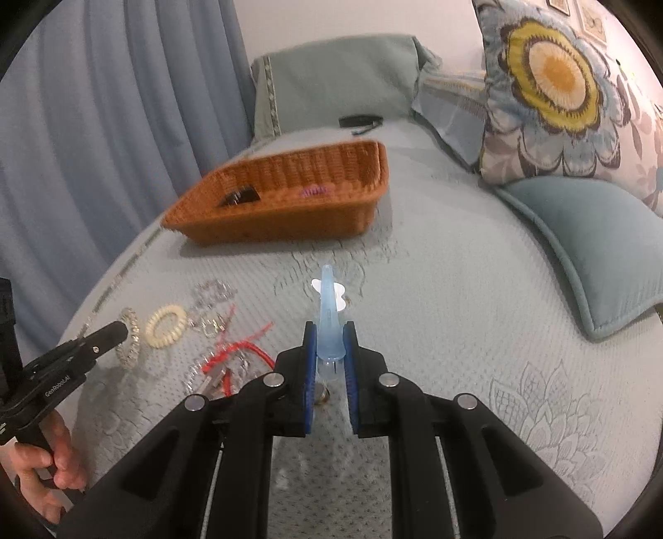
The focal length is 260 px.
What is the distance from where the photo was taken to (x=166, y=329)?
0.219 m

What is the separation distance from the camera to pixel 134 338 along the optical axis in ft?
0.458

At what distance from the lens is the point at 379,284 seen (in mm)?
218

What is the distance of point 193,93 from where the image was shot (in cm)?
66.2

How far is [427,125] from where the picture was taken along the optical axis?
0.750 meters

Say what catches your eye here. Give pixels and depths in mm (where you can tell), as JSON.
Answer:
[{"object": "cream coil hair tie", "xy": [166, 332]}, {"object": "red cord", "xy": [222, 355]}, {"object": "light blue hair clip", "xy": [327, 299], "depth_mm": 143}, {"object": "floral pillow", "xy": [560, 83]}, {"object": "silver chain", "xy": [214, 290]}, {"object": "woven brown basket", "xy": [282, 224], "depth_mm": 259}]

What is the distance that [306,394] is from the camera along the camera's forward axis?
0.239 feet

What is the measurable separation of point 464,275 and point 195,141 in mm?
945

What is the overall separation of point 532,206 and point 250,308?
1.178 feet

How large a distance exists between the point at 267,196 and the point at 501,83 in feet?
1.312

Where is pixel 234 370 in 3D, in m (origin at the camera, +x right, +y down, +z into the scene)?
(-0.072, 0.076, 0.174)

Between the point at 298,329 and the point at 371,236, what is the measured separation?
0.433 feet

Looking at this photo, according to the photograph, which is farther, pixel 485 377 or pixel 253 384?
pixel 485 377

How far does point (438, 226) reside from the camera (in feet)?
0.899

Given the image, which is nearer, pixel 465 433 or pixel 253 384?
pixel 465 433

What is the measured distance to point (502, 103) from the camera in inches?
9.42

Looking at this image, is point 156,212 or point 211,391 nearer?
point 211,391

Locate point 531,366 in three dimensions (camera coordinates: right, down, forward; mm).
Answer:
(151, 73, 136)
